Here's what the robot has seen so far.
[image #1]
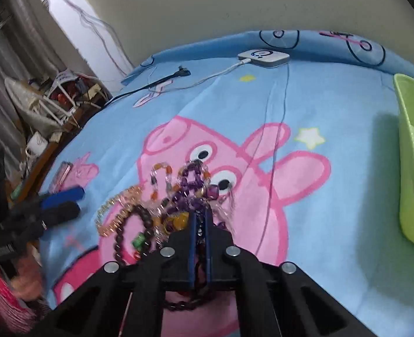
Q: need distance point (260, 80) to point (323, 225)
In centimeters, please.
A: About 21.0 cm, straight-line.
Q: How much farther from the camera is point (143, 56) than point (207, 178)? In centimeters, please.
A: It's 37.0 cm farther away.
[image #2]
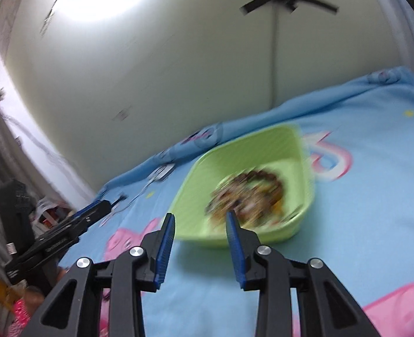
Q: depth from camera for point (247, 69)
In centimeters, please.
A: Estimated at 31.9 cm.
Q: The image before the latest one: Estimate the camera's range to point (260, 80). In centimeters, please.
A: Its depth is about 22.9 cm.
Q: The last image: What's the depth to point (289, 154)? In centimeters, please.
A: It's about 23.8 cm away.
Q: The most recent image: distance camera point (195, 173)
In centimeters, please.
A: About 28.9 cm.
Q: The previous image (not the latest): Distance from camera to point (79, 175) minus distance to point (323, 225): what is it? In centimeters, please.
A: Point (79, 175) is 17.4 cm farther back.
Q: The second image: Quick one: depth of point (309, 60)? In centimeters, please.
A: It's 26.3 cm away.
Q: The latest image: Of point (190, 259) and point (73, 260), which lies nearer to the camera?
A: Point (190, 259) is nearer the lens.
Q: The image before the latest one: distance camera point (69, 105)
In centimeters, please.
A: 58.4 cm from the camera.
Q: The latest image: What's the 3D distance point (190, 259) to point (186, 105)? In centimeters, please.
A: They're about 33.5 cm apart.
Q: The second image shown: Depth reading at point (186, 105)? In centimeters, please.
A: Roughly 40.9 cm from the viewpoint.
